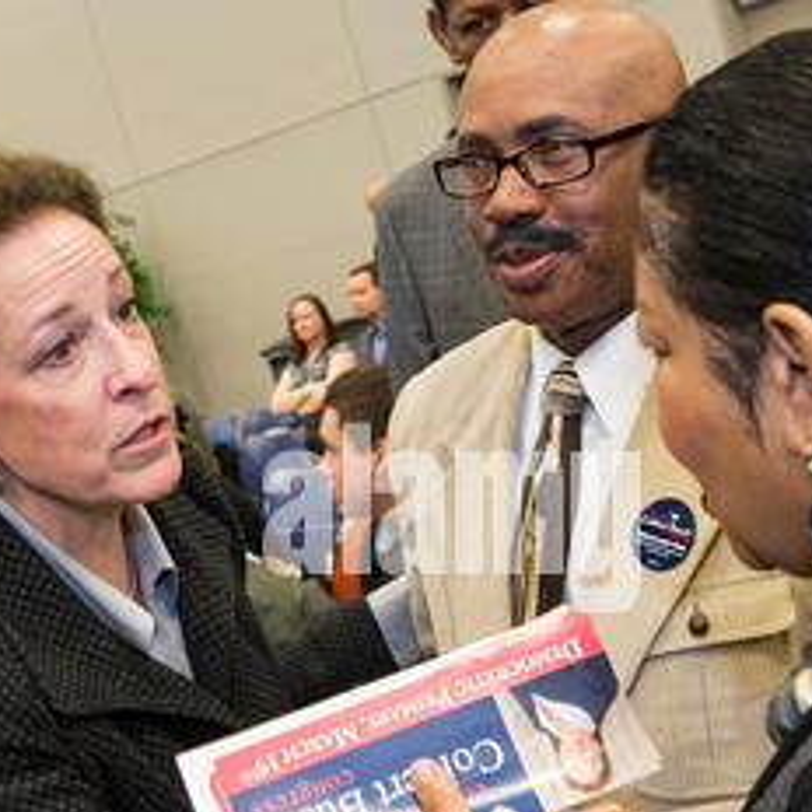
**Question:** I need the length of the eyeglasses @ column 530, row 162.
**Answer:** Roughly 0.15 m

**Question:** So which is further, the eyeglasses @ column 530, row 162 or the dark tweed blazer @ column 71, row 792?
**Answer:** The eyeglasses

